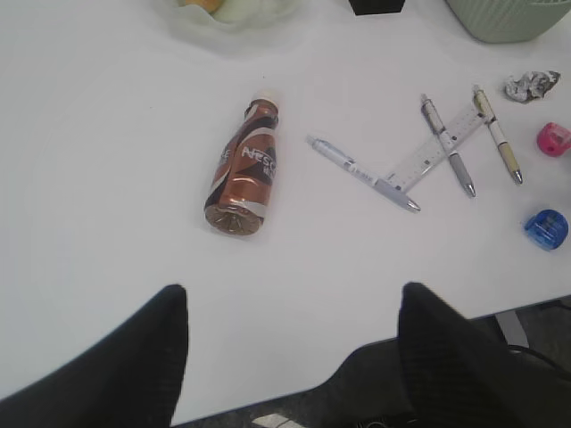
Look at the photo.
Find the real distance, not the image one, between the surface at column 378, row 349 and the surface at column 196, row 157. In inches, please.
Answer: They're about 10.6 inches apart.
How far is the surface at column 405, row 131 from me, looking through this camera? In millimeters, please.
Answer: Maybe 534 millimeters.
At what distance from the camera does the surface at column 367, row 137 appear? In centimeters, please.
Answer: The surface at column 367, row 137 sits about 52.2 centimeters away.
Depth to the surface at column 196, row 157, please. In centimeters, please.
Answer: It's roughly 47.8 centimeters from the lens.
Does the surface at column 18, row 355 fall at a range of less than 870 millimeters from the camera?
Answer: Yep.
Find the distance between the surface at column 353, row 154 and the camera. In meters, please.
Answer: The surface at column 353, row 154 sits about 0.508 meters away.
